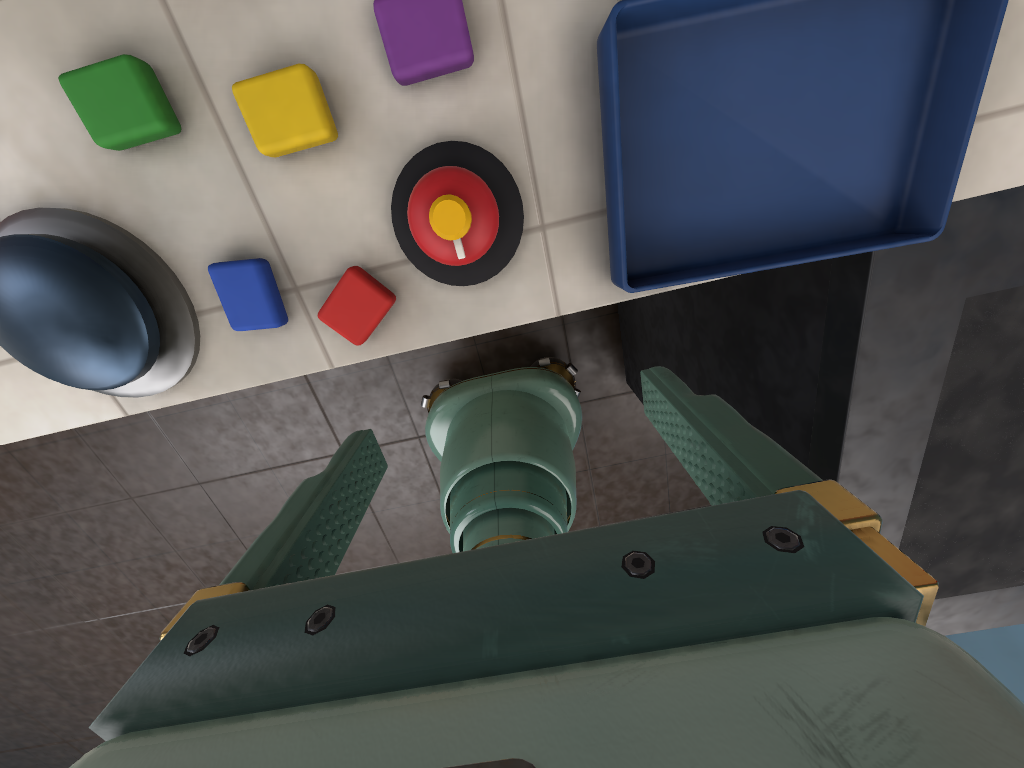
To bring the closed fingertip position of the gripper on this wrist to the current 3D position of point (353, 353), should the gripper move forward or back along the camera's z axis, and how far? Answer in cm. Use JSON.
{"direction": "forward", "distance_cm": 16.2}

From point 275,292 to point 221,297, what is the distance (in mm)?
37

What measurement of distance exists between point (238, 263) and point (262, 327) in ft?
0.157

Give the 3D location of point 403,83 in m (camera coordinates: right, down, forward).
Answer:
(-0.069, -0.191, 0.233)

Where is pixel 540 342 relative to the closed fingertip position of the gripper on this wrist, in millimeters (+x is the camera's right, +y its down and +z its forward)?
(98, -154, 1078)

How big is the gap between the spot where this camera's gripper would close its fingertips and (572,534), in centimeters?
9.1

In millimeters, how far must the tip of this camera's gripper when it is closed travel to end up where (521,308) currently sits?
168

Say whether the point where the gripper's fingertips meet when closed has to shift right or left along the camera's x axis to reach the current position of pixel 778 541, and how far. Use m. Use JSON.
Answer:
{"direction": "right", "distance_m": 0.040}

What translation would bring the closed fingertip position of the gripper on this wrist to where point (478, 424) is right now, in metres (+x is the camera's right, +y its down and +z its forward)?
(-0.079, 0.082, 0.731)

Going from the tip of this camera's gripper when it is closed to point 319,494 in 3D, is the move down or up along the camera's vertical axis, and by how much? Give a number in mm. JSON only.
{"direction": "down", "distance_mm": 20}

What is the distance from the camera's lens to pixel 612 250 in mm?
271

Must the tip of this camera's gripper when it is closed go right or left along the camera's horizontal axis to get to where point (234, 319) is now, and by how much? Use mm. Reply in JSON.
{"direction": "left", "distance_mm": 212}

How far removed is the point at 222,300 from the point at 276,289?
0.038 m

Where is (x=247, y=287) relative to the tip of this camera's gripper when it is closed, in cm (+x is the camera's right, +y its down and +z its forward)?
(-19.5, -8.7, 12.1)

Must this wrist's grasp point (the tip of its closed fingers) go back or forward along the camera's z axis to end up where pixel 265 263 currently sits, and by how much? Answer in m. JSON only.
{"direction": "forward", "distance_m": 0.124}

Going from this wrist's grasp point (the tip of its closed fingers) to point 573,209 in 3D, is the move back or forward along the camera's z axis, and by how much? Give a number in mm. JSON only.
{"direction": "forward", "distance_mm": 120}

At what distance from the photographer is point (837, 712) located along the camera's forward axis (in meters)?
0.035

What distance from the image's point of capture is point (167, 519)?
1506mm

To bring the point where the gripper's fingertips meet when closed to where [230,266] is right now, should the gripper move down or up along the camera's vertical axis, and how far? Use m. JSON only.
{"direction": "up", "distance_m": 0.101}

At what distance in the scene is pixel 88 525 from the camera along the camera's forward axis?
1511 mm
